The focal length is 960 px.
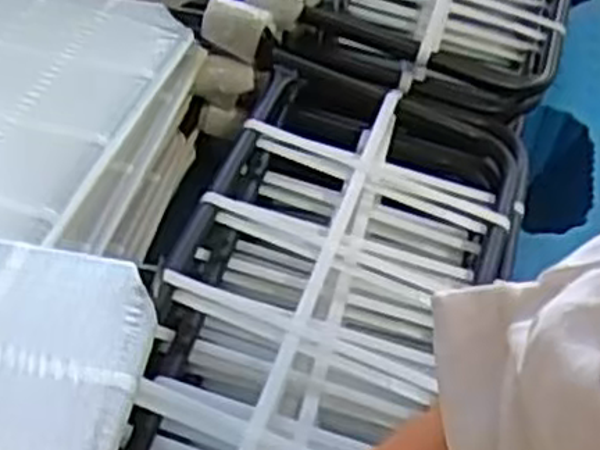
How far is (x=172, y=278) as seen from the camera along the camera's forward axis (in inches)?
31.09

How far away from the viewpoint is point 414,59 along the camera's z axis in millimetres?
1038

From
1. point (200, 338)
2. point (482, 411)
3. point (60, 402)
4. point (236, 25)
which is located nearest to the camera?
point (482, 411)

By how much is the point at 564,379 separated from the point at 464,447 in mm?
52

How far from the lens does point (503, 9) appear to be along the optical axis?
117.4 cm

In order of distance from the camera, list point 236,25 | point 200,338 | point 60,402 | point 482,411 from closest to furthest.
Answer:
point 482,411
point 60,402
point 200,338
point 236,25

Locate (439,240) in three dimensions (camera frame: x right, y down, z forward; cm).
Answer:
(13.3, 1.4, 94.2)

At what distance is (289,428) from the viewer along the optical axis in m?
0.766

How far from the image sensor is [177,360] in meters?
0.786

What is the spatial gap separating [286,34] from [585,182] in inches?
17.40

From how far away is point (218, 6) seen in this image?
0.969m

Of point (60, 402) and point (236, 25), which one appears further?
point (236, 25)

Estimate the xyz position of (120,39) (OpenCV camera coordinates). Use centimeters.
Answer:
(-18.3, -18.9, 95.5)

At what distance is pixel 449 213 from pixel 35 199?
39.8cm

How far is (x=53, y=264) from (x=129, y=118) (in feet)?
0.662

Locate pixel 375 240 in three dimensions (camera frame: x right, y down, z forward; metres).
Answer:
(0.070, 0.014, 0.913)

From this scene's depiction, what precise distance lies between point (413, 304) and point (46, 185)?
0.345m

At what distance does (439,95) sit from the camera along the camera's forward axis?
107.4cm

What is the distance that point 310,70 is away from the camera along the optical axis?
1.011m

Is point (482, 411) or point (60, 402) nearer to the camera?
point (482, 411)

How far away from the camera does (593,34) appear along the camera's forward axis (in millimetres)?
1343

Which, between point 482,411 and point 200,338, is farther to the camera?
point 200,338

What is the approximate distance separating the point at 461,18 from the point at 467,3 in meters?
0.025
